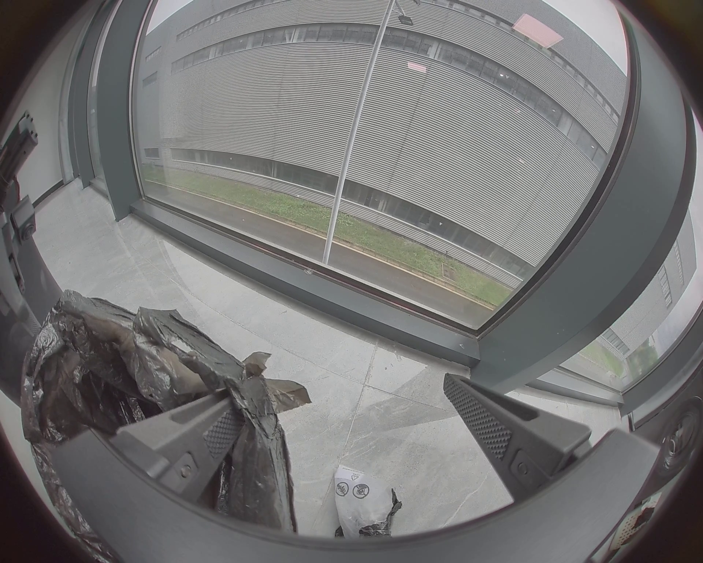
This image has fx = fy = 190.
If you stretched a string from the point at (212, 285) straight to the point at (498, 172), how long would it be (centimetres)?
Approx. 63.8 cm.
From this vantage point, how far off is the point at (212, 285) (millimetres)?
Approx. 404 mm.
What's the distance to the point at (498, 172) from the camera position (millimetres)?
Approx. 233 mm.
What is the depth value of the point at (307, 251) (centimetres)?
Approx. 45.6 cm.
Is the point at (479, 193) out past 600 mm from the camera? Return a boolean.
False
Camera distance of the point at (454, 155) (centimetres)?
Approx. 24.4 cm.
